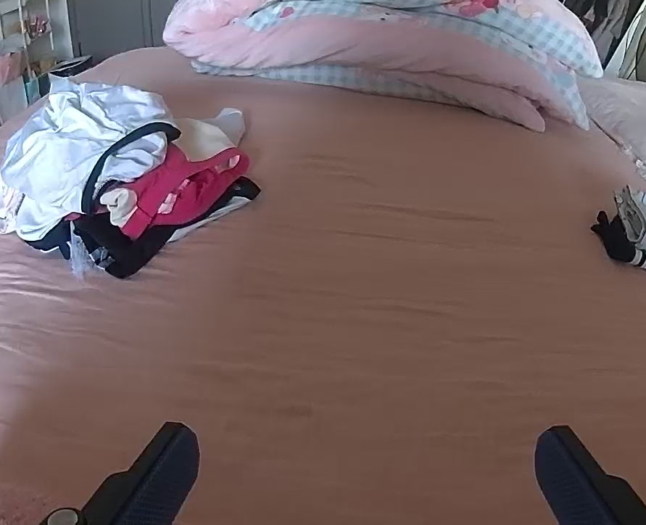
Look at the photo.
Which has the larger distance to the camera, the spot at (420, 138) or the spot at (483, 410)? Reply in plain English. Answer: Of the spot at (420, 138) and the spot at (483, 410), the more distant from the viewpoint is the spot at (420, 138).
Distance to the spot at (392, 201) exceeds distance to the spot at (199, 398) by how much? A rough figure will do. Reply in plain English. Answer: From the viewpoint, the spot at (392, 201) is farther than the spot at (199, 398) by approximately 24 centimeters.
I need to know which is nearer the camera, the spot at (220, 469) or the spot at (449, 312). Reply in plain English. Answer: Comparing the spot at (220, 469) and the spot at (449, 312), the smaller distance from the camera belongs to the spot at (220, 469).
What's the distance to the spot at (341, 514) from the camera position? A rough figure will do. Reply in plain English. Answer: The spot at (341, 514) has a depth from the camera of 28 centimeters.
